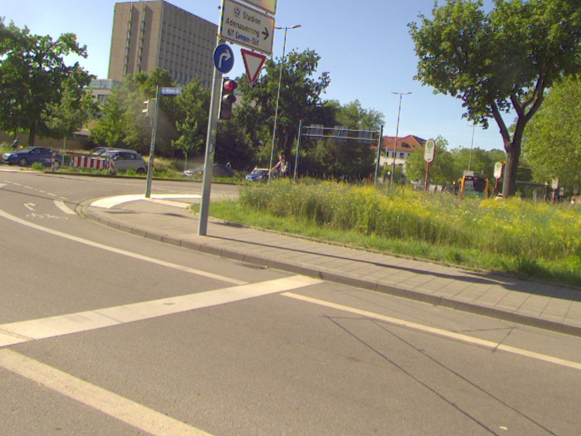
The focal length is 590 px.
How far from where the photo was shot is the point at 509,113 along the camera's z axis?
25.6 m

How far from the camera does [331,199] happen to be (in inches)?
606

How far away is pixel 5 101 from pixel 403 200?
4407 centimetres

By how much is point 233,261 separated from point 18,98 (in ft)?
152

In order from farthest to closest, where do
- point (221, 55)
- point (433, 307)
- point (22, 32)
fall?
point (22, 32)
point (221, 55)
point (433, 307)

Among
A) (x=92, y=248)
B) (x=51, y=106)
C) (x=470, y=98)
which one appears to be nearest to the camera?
(x=92, y=248)

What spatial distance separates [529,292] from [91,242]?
297 inches

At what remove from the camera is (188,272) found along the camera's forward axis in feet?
29.0

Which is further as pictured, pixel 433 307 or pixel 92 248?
pixel 92 248

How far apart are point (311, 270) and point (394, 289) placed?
144 cm

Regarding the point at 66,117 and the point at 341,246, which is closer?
the point at 341,246

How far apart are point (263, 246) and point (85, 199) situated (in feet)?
26.4

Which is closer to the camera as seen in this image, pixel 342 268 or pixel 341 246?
pixel 342 268

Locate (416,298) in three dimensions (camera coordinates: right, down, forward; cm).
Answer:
(188, 116, 900)

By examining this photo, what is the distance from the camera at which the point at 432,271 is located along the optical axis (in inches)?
434

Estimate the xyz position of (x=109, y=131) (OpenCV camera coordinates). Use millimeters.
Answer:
(-19134, -8875, 61224)

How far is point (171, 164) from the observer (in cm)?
6515

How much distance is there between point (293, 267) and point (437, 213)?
25.0 feet

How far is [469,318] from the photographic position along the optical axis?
27.0ft

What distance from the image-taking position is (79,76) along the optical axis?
52191 millimetres

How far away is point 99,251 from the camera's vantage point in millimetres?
9616

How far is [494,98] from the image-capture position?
26106mm

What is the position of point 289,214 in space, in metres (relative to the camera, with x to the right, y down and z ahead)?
(-0.04, -0.10, 15.40)
